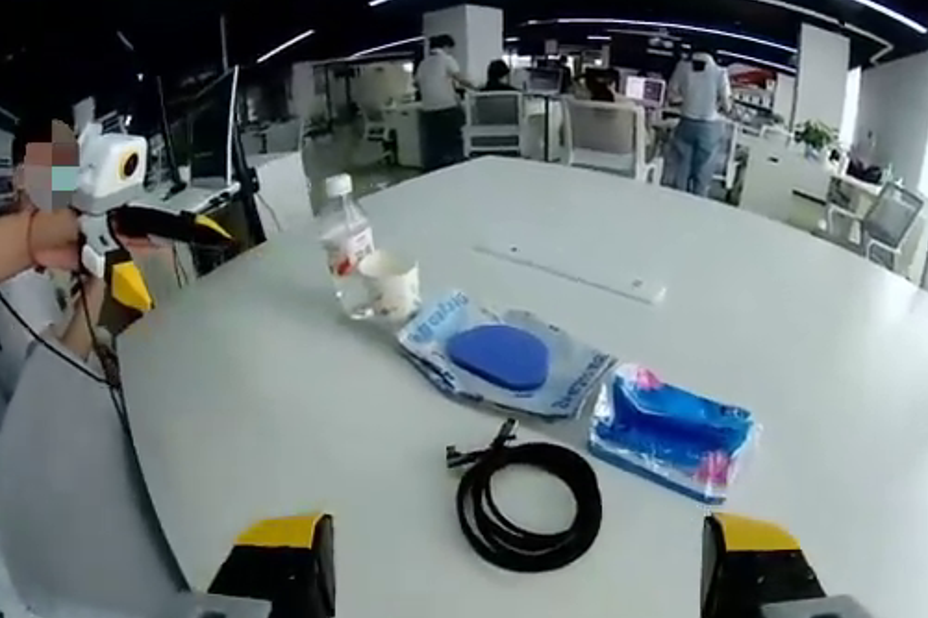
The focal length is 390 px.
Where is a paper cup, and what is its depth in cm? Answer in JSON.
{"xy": [384, 287], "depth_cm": 38.7}
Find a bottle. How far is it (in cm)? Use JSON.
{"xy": [347, 235], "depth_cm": 39.3}
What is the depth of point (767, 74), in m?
3.546
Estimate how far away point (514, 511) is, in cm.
26.9
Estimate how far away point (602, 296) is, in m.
0.493
